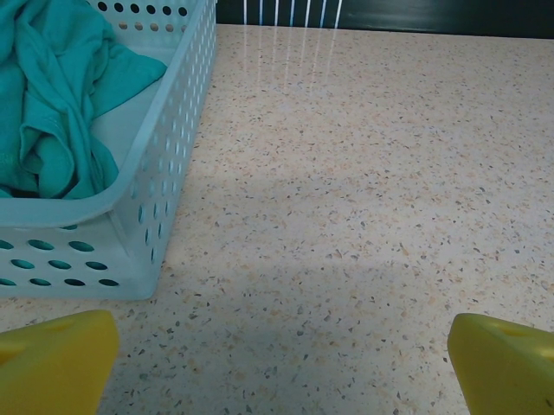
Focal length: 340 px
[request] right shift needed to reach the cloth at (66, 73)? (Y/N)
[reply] N
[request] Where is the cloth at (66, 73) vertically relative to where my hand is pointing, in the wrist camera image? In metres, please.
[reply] 0.050 m up
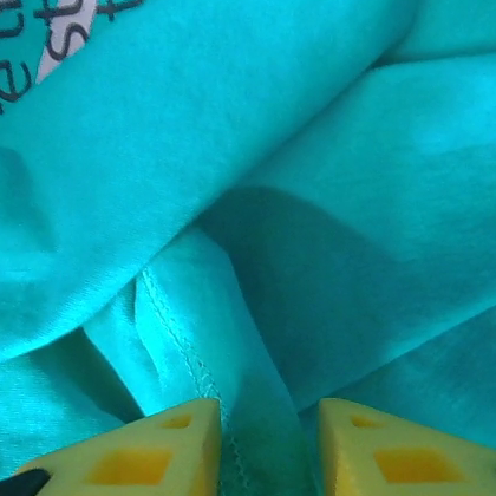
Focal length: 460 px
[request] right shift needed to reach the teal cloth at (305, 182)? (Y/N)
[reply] Y
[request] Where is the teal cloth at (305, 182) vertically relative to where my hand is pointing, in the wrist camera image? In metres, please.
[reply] 0.031 m up
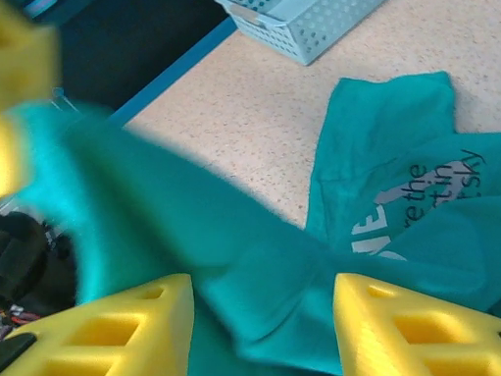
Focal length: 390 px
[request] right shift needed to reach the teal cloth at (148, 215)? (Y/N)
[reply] N
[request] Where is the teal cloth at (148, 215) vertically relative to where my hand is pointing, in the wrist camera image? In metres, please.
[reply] 0.024 m up
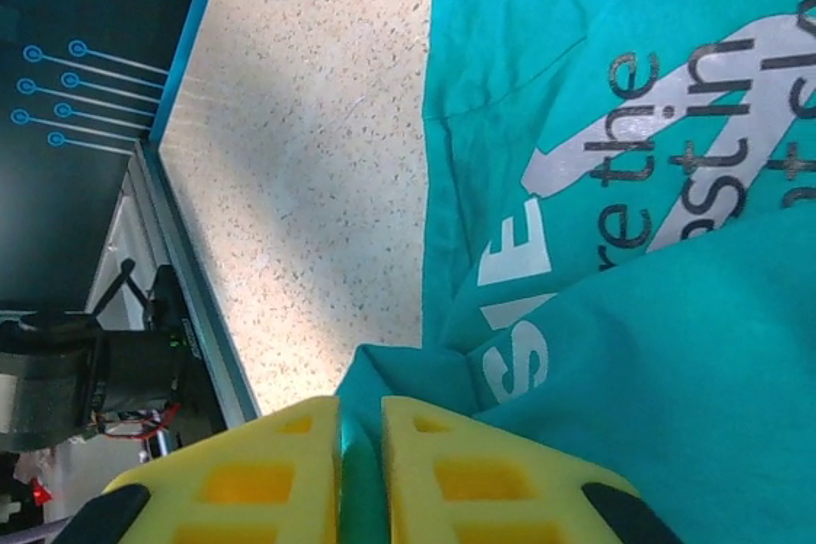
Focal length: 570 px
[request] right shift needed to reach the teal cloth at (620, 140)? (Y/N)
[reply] Y
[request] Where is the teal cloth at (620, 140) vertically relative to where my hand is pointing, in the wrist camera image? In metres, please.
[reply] 0.022 m up
